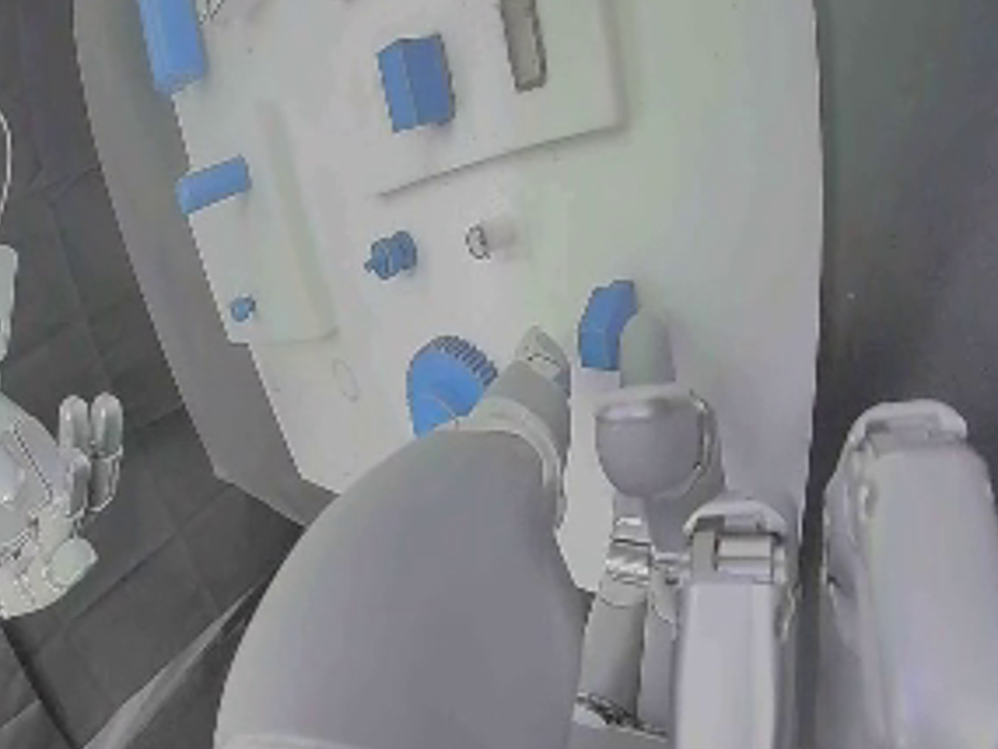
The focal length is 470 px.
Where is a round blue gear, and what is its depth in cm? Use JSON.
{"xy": [449, 376], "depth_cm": 18.6}
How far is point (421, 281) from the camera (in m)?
0.19
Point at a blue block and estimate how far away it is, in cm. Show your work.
Location: (414, 68)
Endpoints: (409, 41), (424, 124)
Apparent span = sqrt((424 - 409)^2 + (124 - 41)^2) = 84 px
Real span: about 2.3 cm
Depth = focal length * real span / apparent span = 470 * 2.3 / 84 = 12.9 cm
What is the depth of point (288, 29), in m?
0.17
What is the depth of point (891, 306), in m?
0.12
